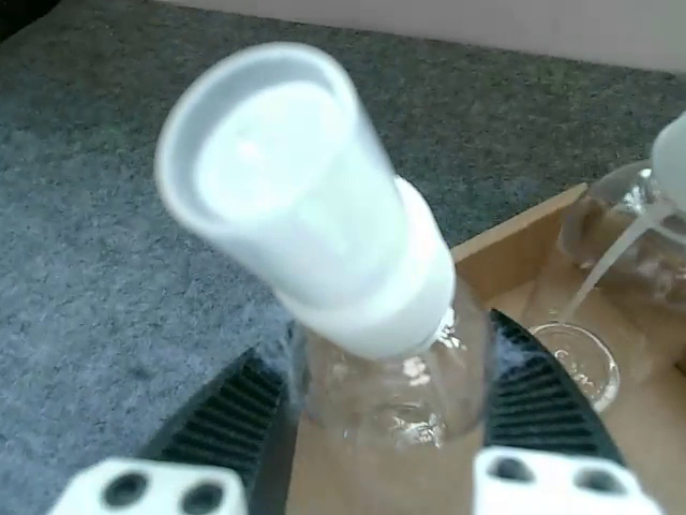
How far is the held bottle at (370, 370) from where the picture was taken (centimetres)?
Maybe 11 cm.

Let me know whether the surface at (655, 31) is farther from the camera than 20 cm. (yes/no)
yes

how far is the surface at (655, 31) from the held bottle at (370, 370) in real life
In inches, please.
~10 in

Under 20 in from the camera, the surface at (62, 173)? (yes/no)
yes

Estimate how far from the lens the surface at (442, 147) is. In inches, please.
Somewhere near 10 in.

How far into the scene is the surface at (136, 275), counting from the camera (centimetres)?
The surface at (136, 275) sits about 22 cm away.

